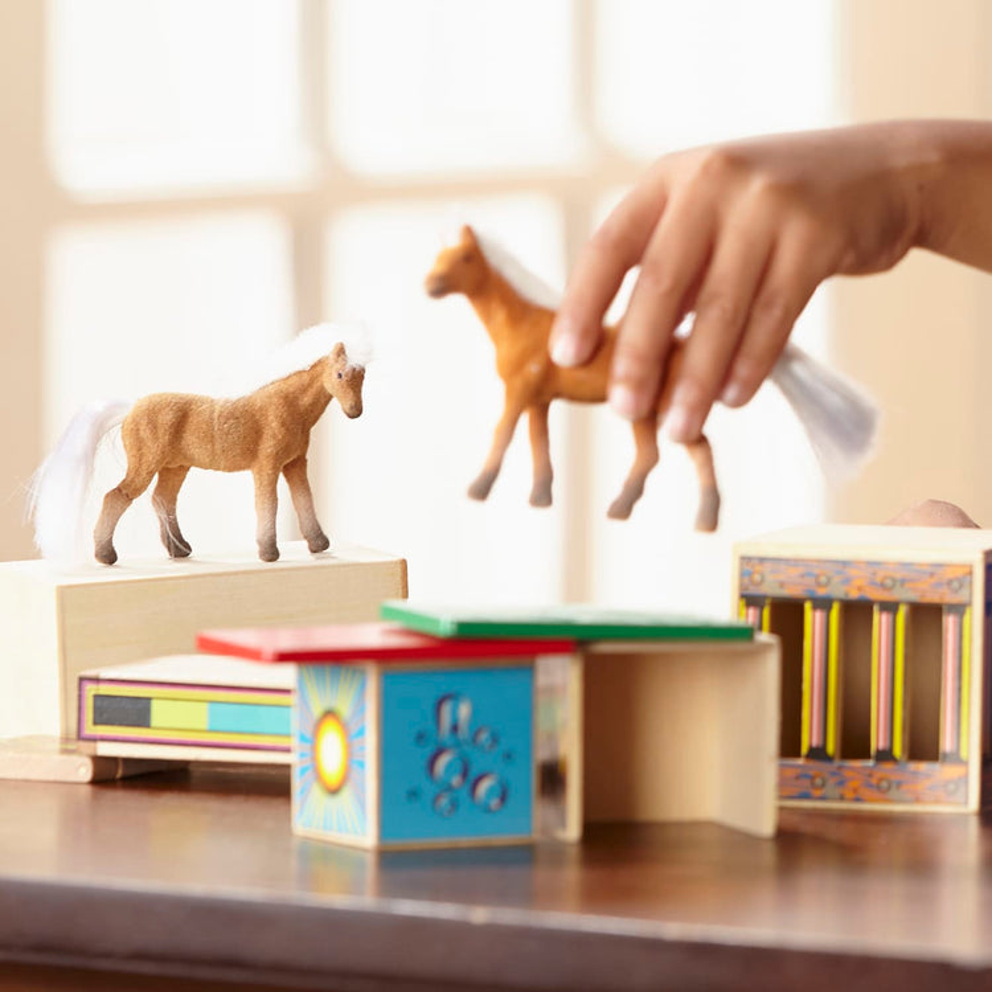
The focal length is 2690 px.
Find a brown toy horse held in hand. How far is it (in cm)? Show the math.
Pixel: (587, 385)
Edges: (429, 294), (857, 460)
Apparent span = sqrt((857 - 429)^2 + (460 - 294)^2) = 459 px
Actual span: about 14.0 cm
Distance = focal length * actual span / apparent span = 2690 * 14.0 / 459 = 82.0 cm
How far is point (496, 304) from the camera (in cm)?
81.7
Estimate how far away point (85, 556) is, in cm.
97.6
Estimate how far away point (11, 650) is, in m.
0.93
